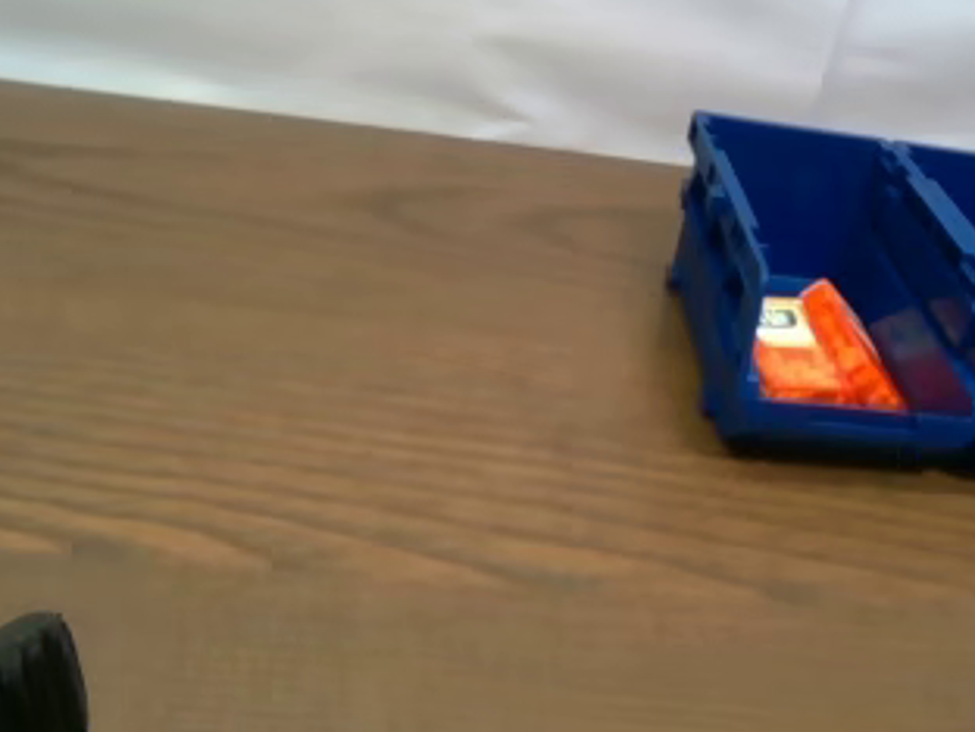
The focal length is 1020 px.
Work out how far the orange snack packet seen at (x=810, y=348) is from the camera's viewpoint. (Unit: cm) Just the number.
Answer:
42.8
